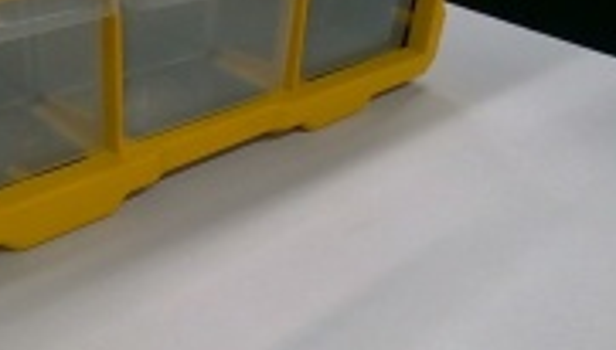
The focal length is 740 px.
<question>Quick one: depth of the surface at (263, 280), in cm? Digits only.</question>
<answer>30.9</answer>
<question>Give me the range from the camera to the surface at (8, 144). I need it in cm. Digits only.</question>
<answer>29.3</answer>
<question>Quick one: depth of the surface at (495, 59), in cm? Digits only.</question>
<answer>58.5</answer>
